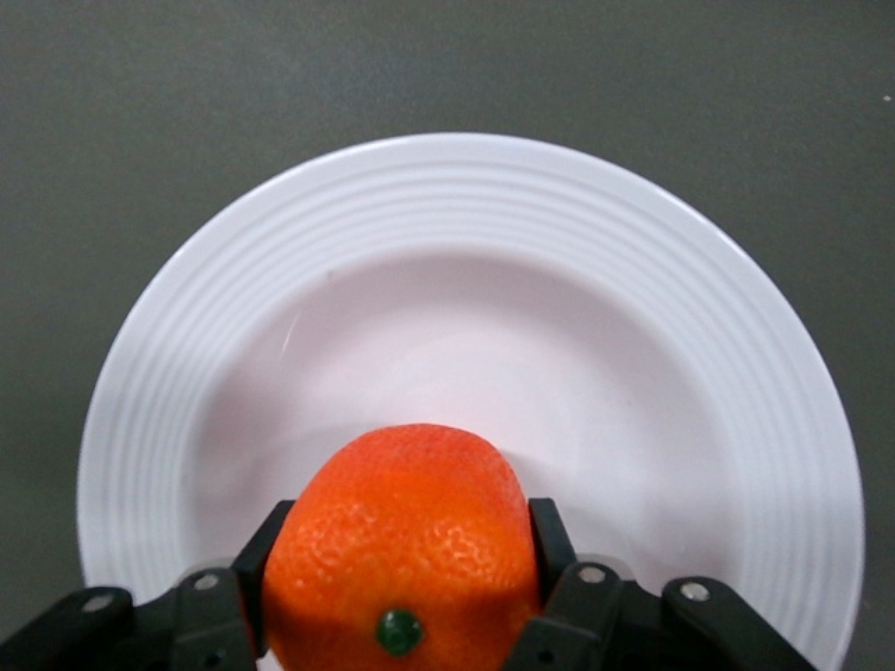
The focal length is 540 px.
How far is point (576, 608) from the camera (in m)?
0.10
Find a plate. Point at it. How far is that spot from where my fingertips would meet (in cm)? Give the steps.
Where the fingertips would meet: at (417, 546), depth ≈ 16.4 cm
Plate: at (511, 290), depth ≈ 16.1 cm
Forward = object depth − fingertip depth = 16.1 − 16.4 = -0.3 cm
Right of the fingertips ≈ 2.8 cm
Down from the fingertips ≈ -7.7 cm
Straight-line distance = √(forward² + right² + down²) = √((-0.3)² + 2.8² + (-7.7)²) = 8.2 cm
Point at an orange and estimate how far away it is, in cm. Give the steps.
Position in the image: (402, 566)
Edge pixels: (273, 547), (533, 547)
Size in pixels = 533 − 273 = 260 px
True size ≈ 5.8 cm
Distance from the camera = focal length × true size / size in pixels = 540 × 5.8 / 260 = 12.0 cm
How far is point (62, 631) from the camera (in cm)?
9.6
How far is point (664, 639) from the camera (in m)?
0.10
